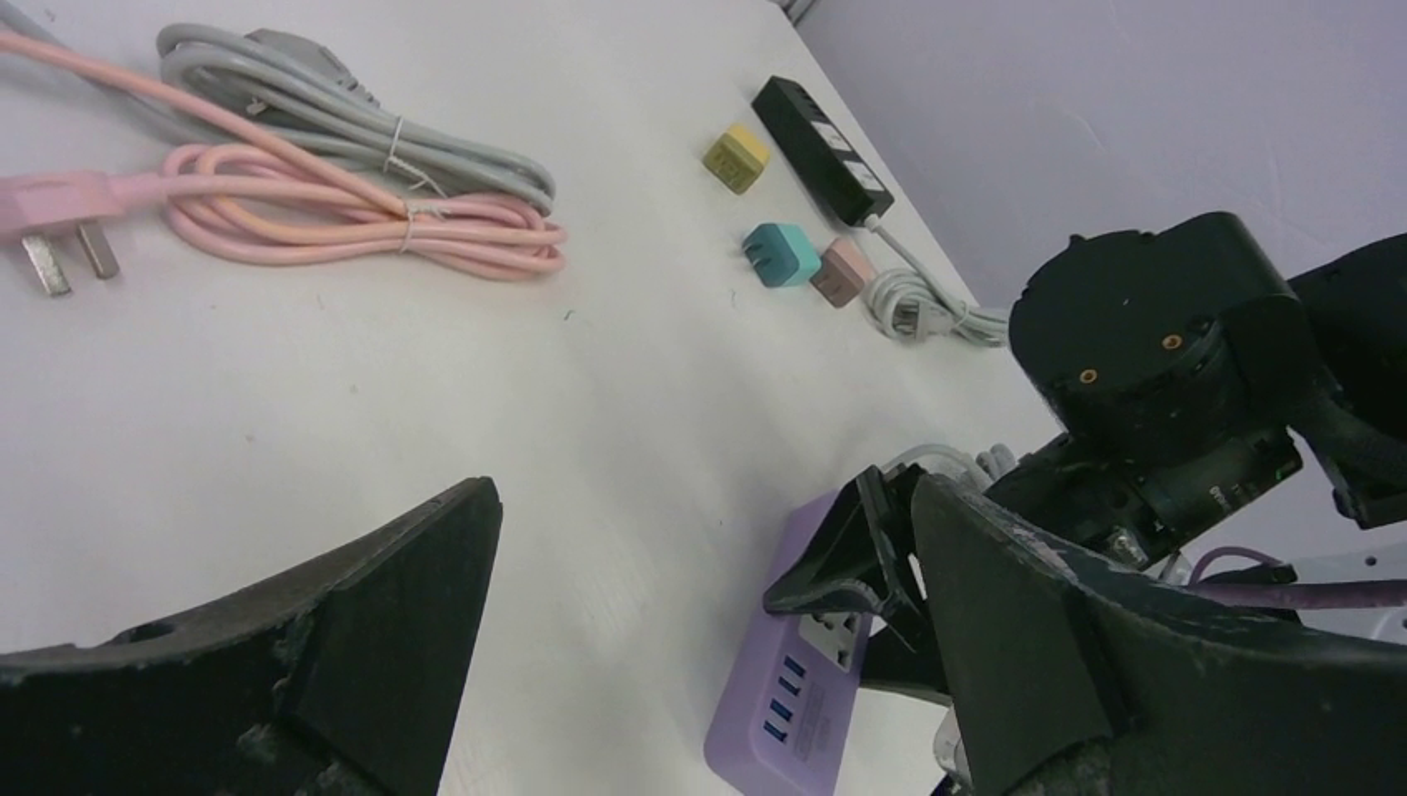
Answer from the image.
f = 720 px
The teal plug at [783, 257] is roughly 4.4cm across.
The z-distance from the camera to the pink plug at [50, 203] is 22.8cm.
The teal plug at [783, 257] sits 50.1cm from the camera.
